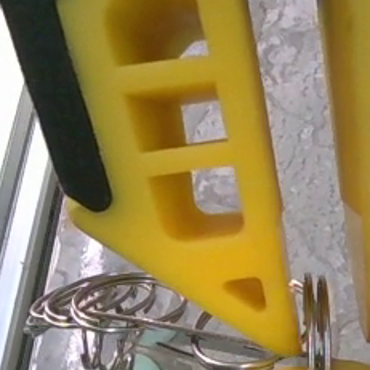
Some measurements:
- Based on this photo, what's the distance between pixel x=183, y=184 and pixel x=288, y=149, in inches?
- Around 7.1 in, point to point.
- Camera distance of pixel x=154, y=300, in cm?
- Looks like 25.1 cm.
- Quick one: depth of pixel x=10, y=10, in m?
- Estimated at 0.074 m.
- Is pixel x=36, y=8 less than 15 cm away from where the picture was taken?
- Yes
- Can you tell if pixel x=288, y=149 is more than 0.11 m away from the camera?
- Yes
